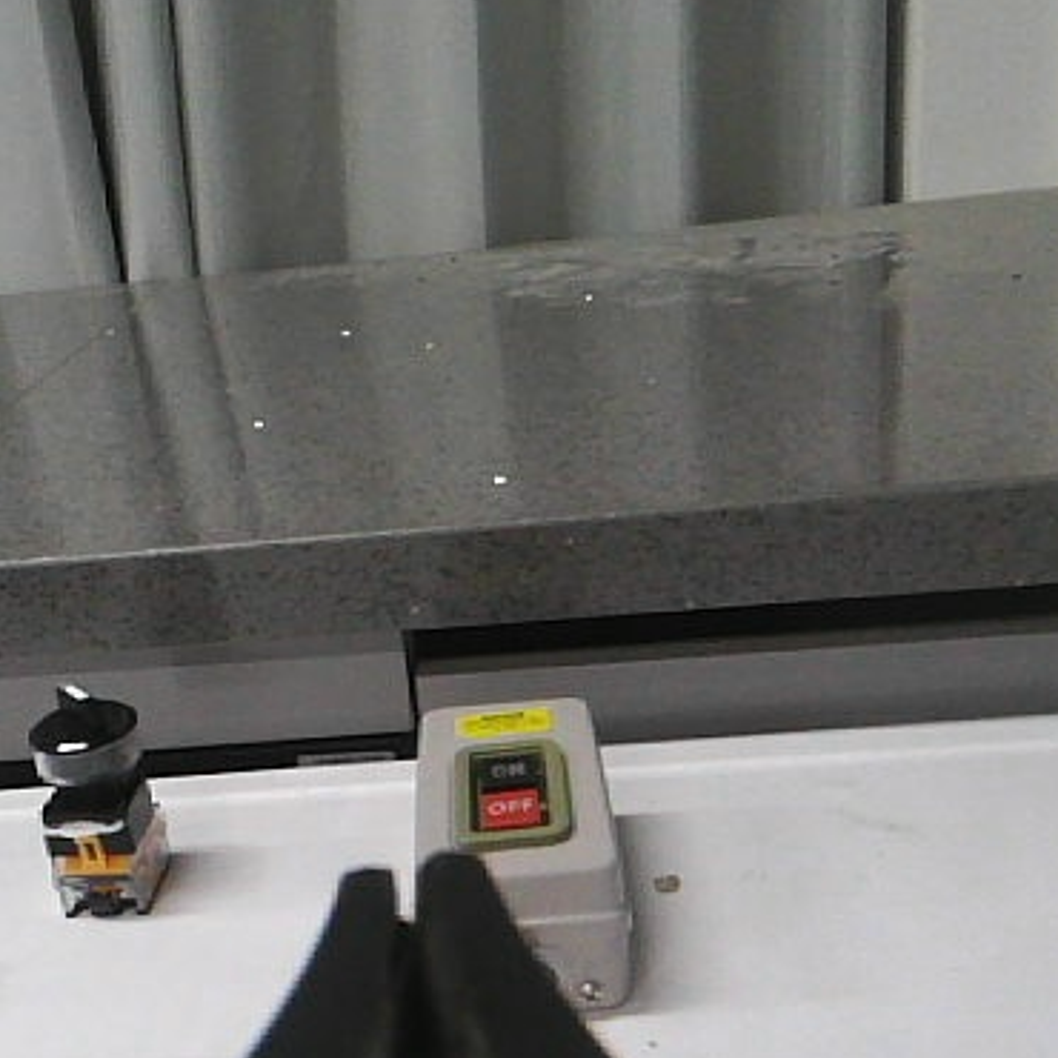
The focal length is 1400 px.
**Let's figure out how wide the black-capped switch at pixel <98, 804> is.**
I'd say 3.3 cm.

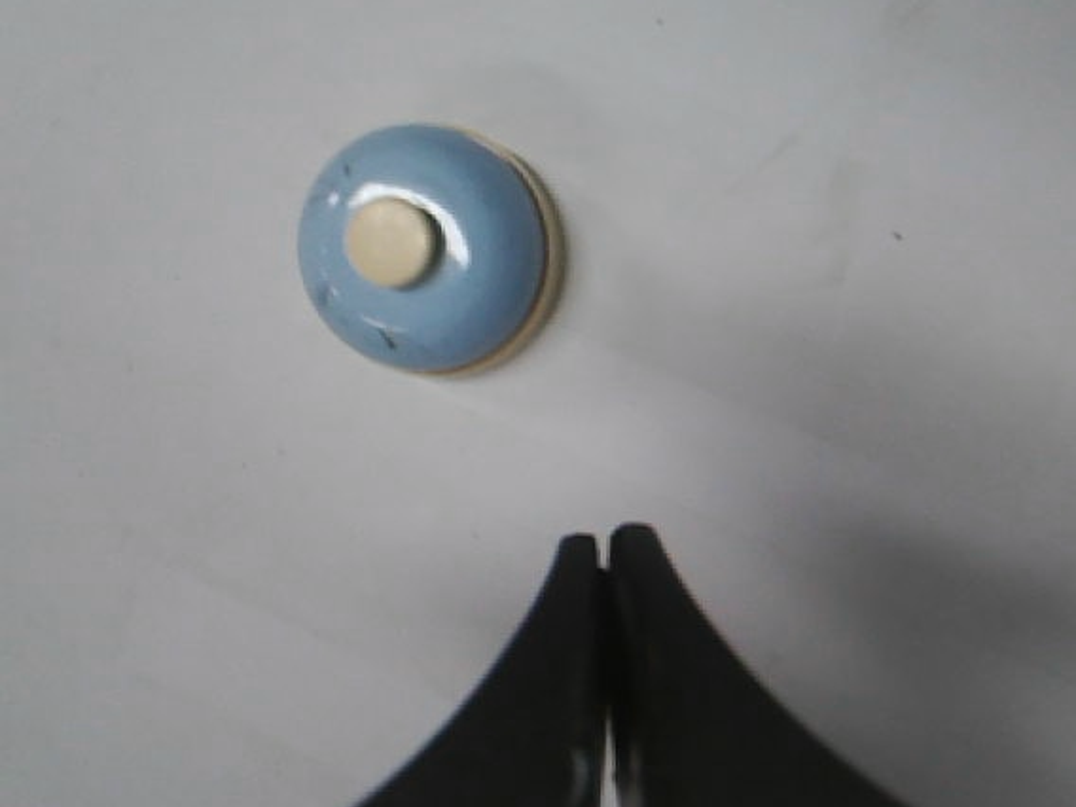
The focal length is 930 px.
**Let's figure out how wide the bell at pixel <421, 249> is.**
I'd say 6.3 cm.

